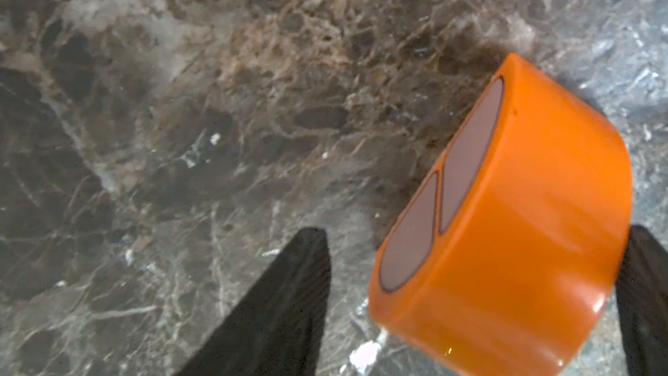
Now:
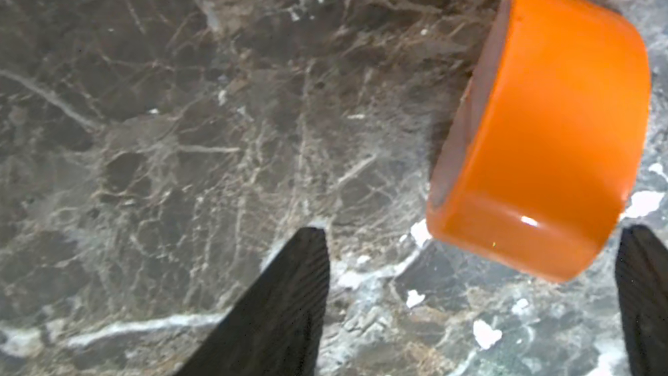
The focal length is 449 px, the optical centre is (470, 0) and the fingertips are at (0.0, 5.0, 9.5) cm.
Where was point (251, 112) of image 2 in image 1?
[161, 267]
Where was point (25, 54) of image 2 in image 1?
out of view
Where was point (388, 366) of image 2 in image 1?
out of view
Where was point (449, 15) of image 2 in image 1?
[348, 134]
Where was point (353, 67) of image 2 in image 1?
[259, 203]
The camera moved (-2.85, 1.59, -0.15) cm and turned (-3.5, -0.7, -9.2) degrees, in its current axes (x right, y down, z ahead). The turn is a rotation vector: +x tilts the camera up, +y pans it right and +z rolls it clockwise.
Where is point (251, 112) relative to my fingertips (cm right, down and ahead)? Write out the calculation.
Same point in image 1: (161, 267)
Lens distortion: small
With the camera's turn undone = (161, 267) rotated by (3.5, 0.7, 9.2) degrees = (143, 180)
Parallax in x = 143 − 251 = -108 px
Pixels from centre = 143 − 470 = -327 px
Depth = (focal length × move right − pixels from centre × move ahead) ÷ parallax = (449 × (-2.85) − (-327) × (-0.15)) ÷ (-108) = (-1279.65 − 49.05) ÷ (-108) = -1328.7 ÷ (-108) = 12.3 cm
Right of the camera ≈ -6.0 cm
Down from the camera ≈ 2.9 cm
Offset = (right, down, depth) − fingertips = (-6.0, 2.9, 12.3) − (0.0, 5.0, 9.5) = (-6.0, -2.1, 2.8) cm
Between the fingers? no
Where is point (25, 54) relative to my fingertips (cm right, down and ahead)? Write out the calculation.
Same point in image 1: out of view, so can't triangulate
Depth ≈ 12.3 cm
Right of the camera = (x − centre x) × depth ÷ focal length = (25 − 470) × 12.3 ÷ 449 = -12.2 cm
Down from the camera = (y − centre y) × depth ÷ focal length = (54 − 0) × 12.3 ÷ 449 = 1.5 cm
Offset = (right, down, depth) − fingertips = (-12.2, 1.5, 12.3) − (0.0, 5.0, 9.5) = (-12.2, -3.5, 2.8) cm
Between the fingers? no
